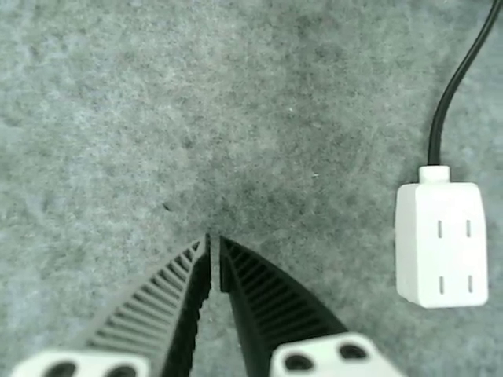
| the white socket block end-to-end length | 0.056 meters |
